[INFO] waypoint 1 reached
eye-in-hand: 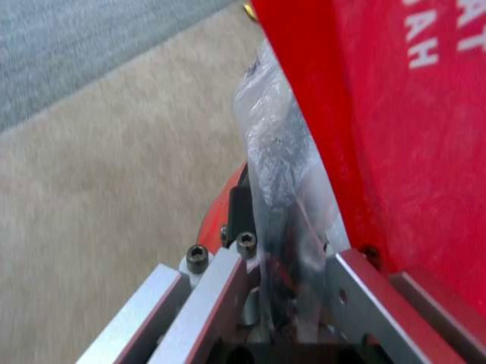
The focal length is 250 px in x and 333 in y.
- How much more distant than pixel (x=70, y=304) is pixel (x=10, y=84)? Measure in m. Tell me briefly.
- 0.126 metres.
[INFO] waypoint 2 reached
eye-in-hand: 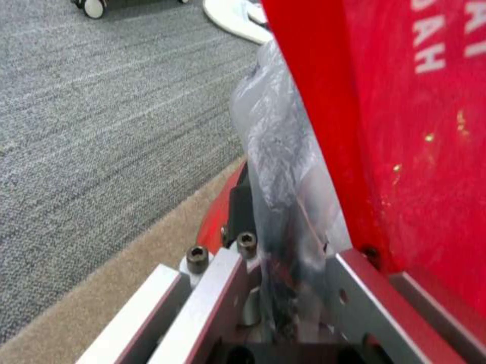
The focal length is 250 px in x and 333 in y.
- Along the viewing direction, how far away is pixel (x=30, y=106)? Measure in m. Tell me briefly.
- Around 0.431 metres.
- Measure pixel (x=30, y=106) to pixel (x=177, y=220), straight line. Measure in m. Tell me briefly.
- 0.303 metres
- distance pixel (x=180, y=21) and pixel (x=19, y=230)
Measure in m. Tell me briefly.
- My estimate is 0.567 metres.
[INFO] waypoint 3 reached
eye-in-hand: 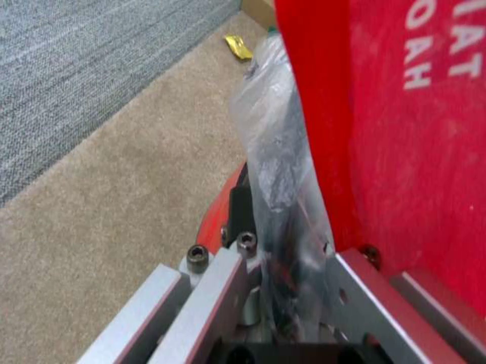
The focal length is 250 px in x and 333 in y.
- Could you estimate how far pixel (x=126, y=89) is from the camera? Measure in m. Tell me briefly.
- It's 0.486 metres away.
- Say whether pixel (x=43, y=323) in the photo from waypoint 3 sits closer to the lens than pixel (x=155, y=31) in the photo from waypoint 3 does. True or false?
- True
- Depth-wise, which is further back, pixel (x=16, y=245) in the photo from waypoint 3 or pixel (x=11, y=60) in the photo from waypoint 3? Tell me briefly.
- That's pixel (x=11, y=60) in the photo from waypoint 3.
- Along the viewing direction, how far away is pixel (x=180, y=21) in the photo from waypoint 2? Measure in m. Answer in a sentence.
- Pixel (x=180, y=21) in the photo from waypoint 2 sits about 0.715 metres away.
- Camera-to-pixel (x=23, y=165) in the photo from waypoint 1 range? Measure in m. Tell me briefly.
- Somewhere near 0.400 metres.
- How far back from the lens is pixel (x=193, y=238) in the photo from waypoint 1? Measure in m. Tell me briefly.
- The depth is 0.445 metres.
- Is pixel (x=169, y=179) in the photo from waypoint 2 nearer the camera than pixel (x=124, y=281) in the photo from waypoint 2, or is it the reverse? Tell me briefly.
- I'd say pixel (x=124, y=281) in the photo from waypoint 2.
